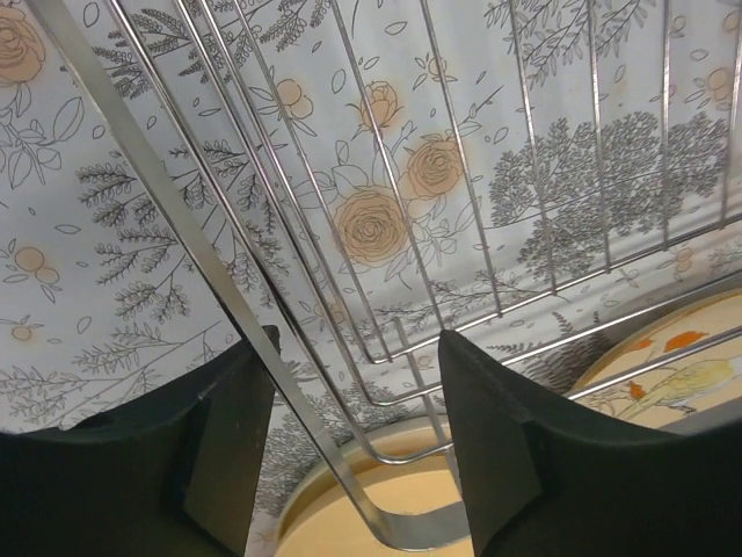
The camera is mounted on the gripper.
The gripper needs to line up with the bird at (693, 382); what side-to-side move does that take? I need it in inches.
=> About 8.9 inches right.
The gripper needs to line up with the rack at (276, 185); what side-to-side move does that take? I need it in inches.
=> About 1.5 inches left.
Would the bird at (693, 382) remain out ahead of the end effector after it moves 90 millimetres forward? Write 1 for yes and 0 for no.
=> 0
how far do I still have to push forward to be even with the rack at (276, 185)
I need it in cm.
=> 8.3 centimetres in the pointing direction.
